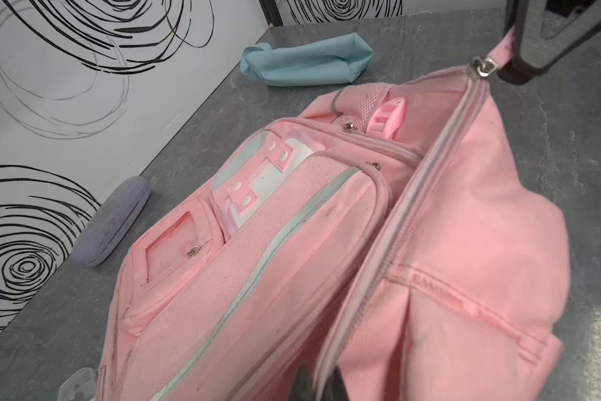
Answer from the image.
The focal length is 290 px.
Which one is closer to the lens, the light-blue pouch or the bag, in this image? bag
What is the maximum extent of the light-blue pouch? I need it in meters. 0.262
